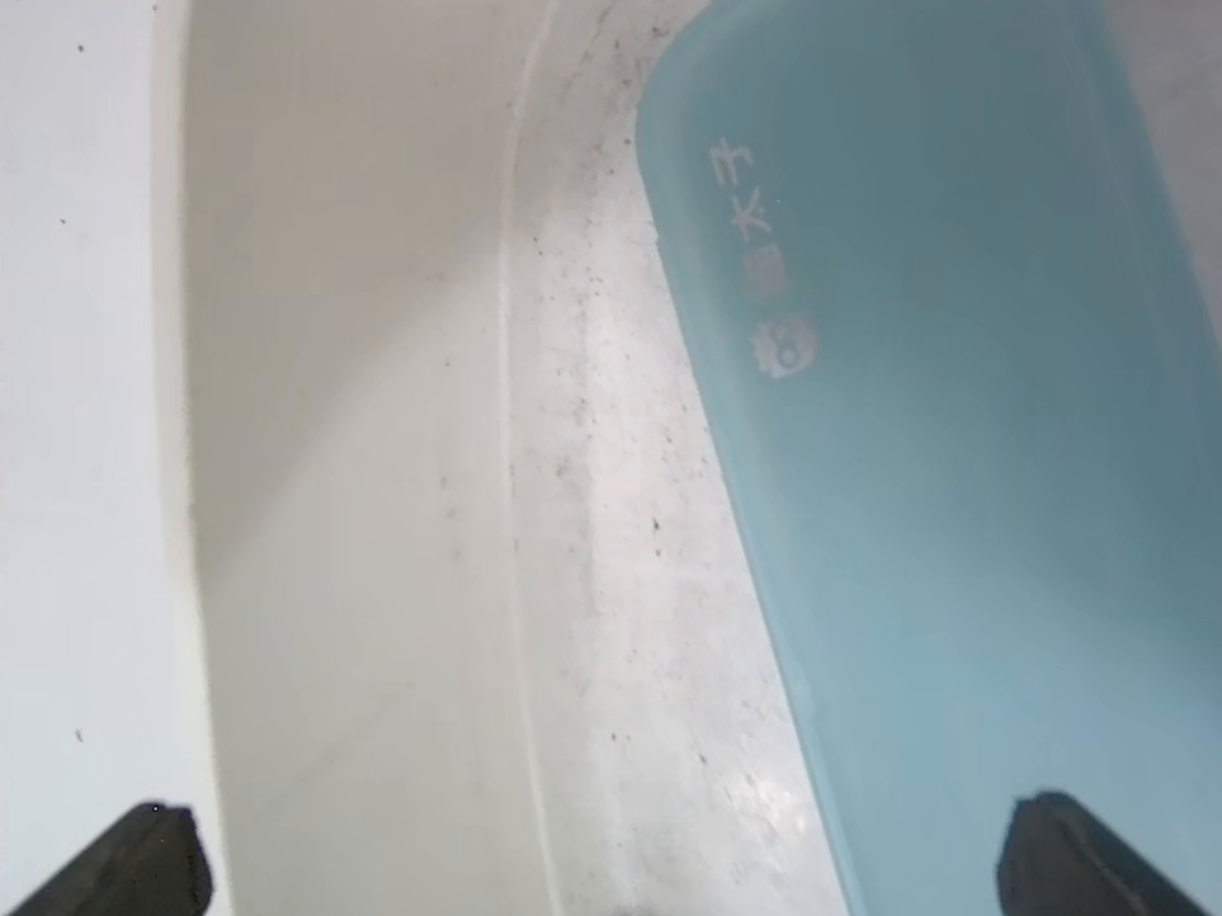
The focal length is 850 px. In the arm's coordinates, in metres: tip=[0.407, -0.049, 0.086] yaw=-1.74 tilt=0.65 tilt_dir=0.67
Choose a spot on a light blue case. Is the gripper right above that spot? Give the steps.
Light blue case: at (1038, 574)
Spot straight below the gripper: (797, 628)
Gap right in the image ~ 0.039 m
Gap up in the image ~ 0.015 m
Image right, in the arm's axes = (cos(yaw), sin(yaw)) = (cos(-1.74), sin(-1.74)) = (-0.168, -0.986)
Image up, in the arm's axes = (-sin(yaw), cos(yaw)) = (0.986, -0.168)
Move = gap right * image right + gap up * image up = 0.039 * (-0.168, -0.986) + 0.015 * (0.986, -0.168) = (0.008, -0.041) m
Target = tip + move = (0.407, -0.049) + (0.008, -0.041) = (0.415, -0.090) m
Distance to move = sqrt(0.008**2 + (-0.041)**2) = 0.042 m
Lined up (within 0.02 m)? 0.042 >= 0.02, so no
